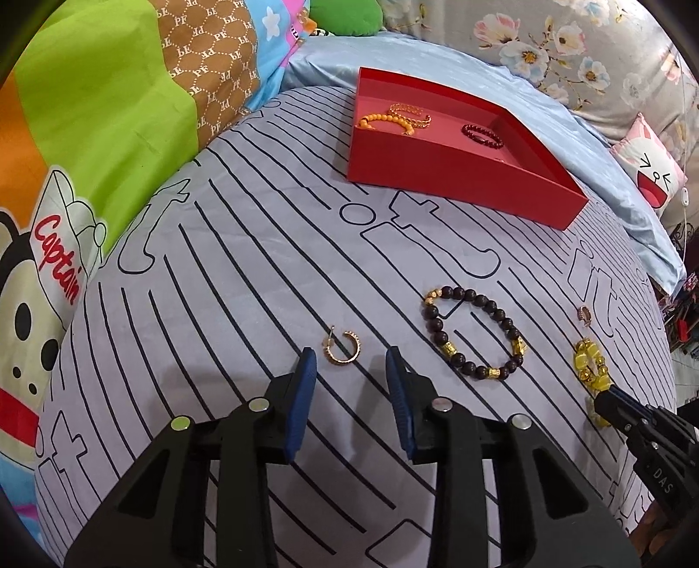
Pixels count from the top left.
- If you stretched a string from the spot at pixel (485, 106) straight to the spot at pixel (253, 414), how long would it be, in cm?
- I'd say 46.5 centimetres.
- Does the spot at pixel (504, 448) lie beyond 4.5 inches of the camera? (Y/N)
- N
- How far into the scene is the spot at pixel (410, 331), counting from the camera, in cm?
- It's roughly 14.1 centimetres from the lens.
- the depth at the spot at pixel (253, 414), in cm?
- Depth: 7.0 centimetres.
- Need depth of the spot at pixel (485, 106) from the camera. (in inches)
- Its depth is about 12.3 inches.
